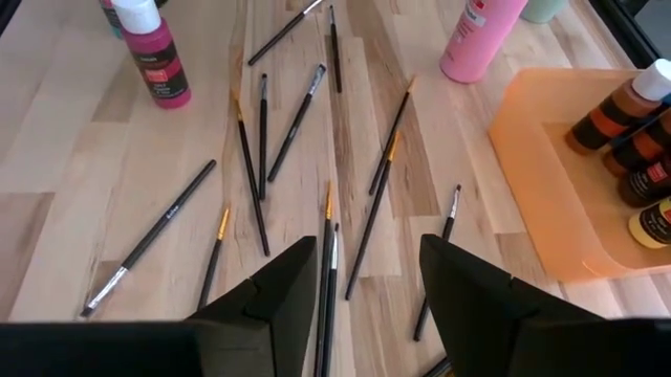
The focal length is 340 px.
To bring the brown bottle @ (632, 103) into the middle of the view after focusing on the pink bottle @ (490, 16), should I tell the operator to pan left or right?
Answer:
right
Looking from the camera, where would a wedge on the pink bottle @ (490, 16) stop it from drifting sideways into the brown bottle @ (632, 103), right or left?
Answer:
right
